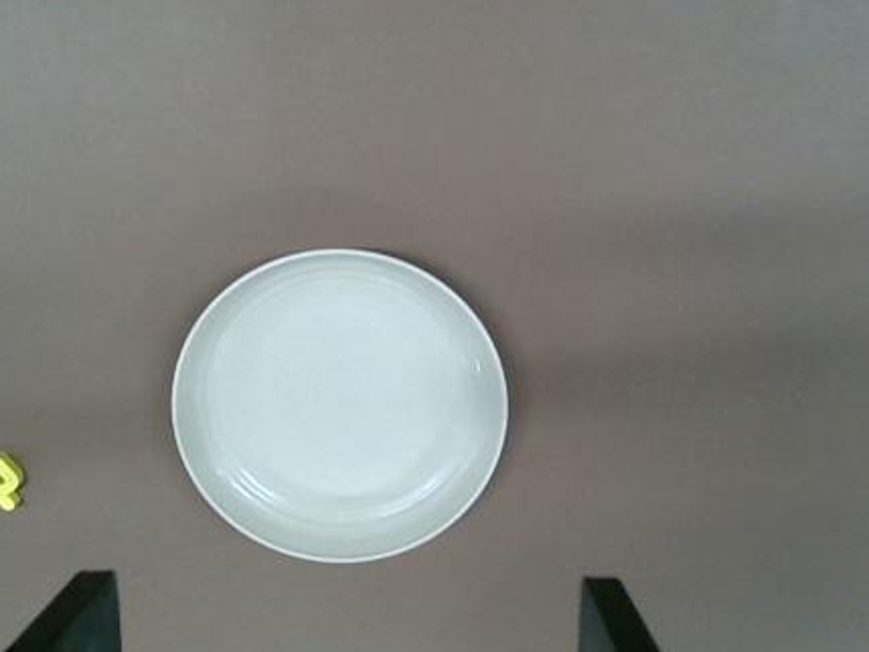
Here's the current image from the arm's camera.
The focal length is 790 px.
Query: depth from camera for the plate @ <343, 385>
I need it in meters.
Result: 0.481 m, roughly.
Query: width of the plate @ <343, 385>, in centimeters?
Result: I'd say 19.8 cm.
